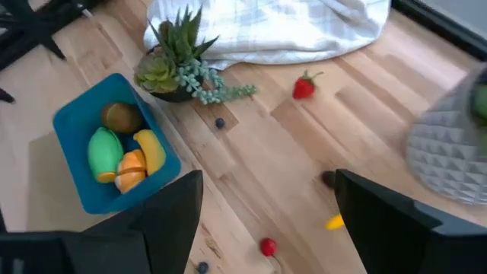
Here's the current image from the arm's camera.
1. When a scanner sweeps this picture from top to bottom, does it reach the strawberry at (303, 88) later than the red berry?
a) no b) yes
a)
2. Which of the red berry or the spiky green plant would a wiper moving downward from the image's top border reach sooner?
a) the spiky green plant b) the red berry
a)
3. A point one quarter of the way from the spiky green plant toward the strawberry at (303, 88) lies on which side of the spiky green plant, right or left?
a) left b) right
b)
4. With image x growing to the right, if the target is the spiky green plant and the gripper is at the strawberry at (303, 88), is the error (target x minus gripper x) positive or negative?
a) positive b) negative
b)
